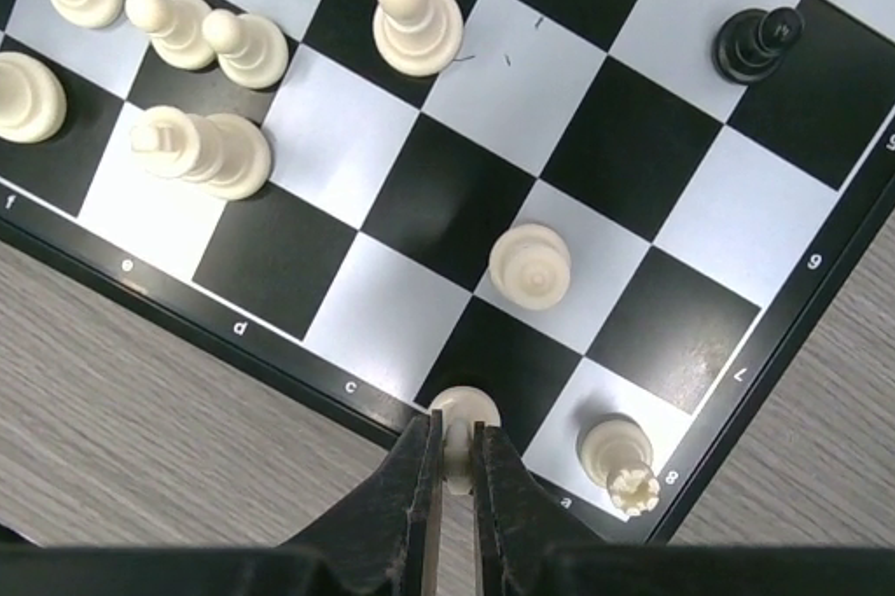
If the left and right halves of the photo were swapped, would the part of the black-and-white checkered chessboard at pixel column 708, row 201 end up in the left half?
yes
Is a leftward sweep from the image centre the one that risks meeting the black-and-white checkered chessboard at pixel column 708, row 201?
no
